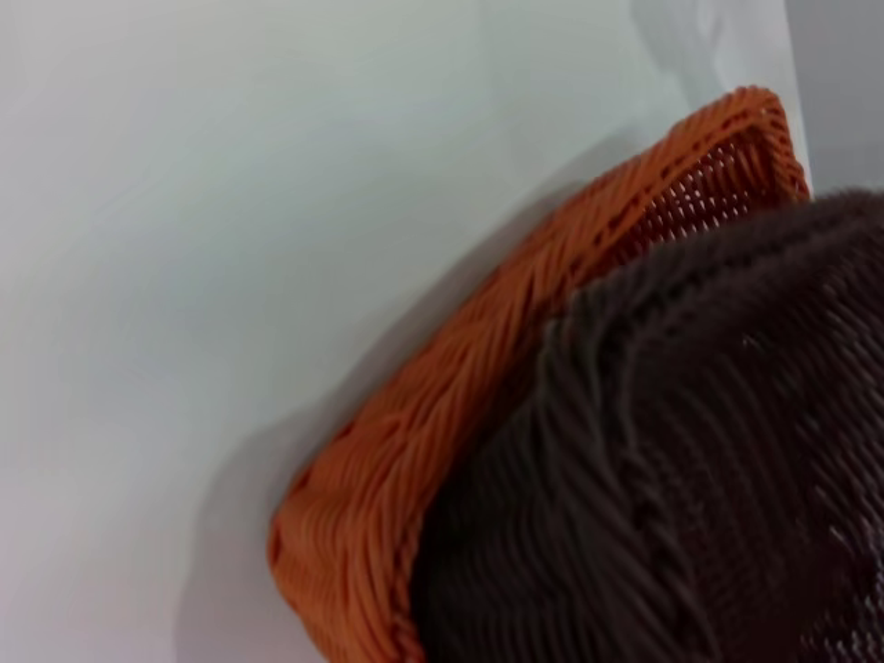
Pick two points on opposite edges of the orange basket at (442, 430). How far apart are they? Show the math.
Actual size ~ 25.8 cm
Edges: (308, 632), (756, 88)
Apparent size = sqrt((756 - 308)**2 + (632 - 88)**2) = 705 px
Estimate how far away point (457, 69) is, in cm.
34.0
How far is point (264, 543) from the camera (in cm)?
27.5
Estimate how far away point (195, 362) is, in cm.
25.5
